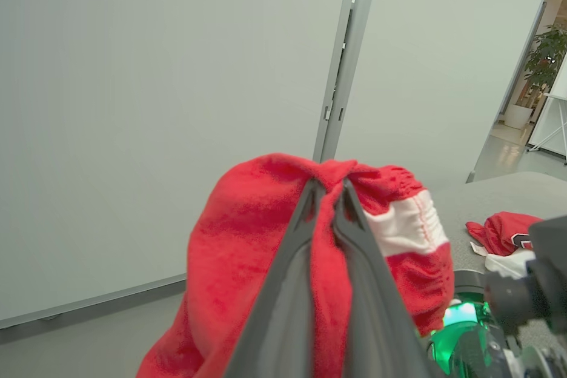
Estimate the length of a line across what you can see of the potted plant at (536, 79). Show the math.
Physical span ~ 150.2 cm
Endpoints: (518, 128), (557, 25)
Span in pixels = sqrt((557 - 518)**2 + (128 - 25)**2) = 110 px
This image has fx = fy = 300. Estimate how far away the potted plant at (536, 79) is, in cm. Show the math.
Distance from the camera = focal length * physical span / span in pixels = 300 * 150.2 / 110 = 409.6 cm
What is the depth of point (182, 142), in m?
0.577
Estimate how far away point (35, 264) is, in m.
0.499
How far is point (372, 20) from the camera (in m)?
0.739
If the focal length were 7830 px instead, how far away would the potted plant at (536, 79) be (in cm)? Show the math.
Distance from the camera = focal length * physical span / span in pixels = 7830 * 150.2 / 110 = 10691.5 cm
